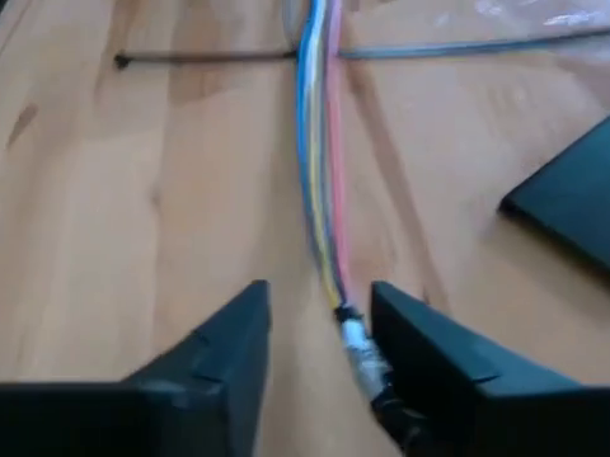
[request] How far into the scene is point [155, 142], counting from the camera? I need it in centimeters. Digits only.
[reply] 19.2
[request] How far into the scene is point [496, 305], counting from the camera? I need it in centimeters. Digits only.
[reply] 12.6
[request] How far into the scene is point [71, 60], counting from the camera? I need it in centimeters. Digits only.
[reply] 25.1
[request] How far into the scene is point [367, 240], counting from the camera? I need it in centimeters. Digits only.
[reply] 14.5
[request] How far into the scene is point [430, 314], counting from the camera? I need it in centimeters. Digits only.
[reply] 8.5
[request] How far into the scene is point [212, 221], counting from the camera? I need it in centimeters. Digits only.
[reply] 16.0
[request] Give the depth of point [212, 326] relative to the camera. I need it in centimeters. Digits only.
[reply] 7.3
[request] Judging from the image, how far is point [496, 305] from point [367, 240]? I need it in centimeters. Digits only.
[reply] 4.5
